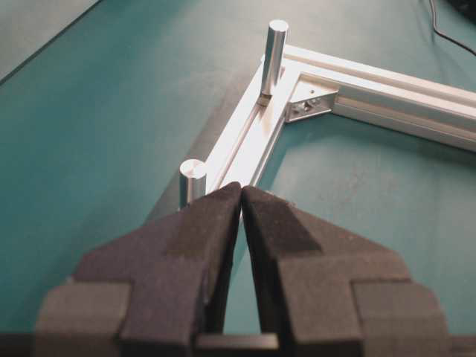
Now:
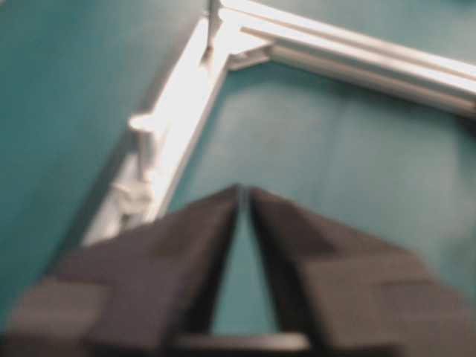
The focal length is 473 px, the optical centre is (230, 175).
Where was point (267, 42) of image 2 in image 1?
[329, 91]
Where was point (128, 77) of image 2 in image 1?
[176, 128]
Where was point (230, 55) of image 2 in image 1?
[288, 104]
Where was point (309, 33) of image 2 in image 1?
[377, 83]
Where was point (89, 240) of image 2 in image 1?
hidden
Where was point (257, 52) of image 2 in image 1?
[318, 103]
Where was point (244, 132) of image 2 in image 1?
[305, 189]
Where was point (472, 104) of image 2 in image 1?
out of view
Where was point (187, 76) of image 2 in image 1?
[242, 125]
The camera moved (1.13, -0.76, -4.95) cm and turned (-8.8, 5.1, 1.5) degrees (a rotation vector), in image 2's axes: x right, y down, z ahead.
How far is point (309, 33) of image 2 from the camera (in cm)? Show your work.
Match in image 1: (377, 83)
Lens distortion: small
With the camera's turn undone = (377, 83) rotated by (8.8, -5.1, -1.5) degrees = (334, 4)
Shift in y = 4 - 33 = -29 px
Pixels from centre = 4 - 175 = -171 px
Depth = (focal length * move down - pixels from centre * move ahead) / shift = (473 * (-0.76) - (-171) * (-4.95)) / (-29) = (-359.48 - 846.45) / (-29) = -1205.93 / (-29) = 41.6 cm
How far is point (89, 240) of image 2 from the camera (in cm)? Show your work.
Match in image 1: hidden, so can't triangulate
Depth by eye: about 28.4 cm
